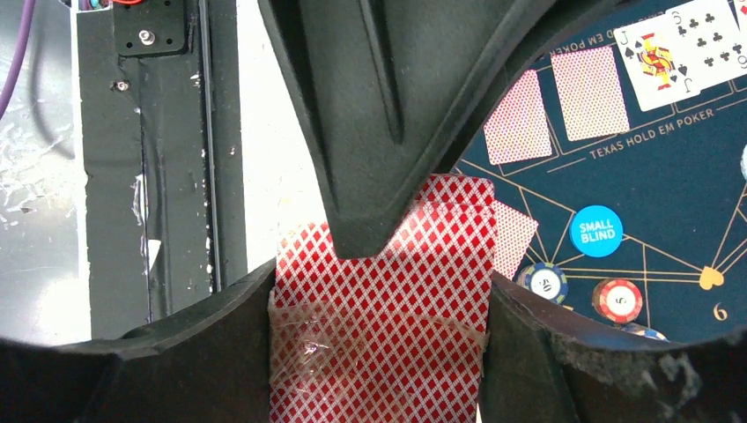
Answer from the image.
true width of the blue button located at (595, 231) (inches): 2.0
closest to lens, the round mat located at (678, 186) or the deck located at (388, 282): deck
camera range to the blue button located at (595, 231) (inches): 14.4
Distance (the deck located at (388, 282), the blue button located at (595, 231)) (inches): 13.0
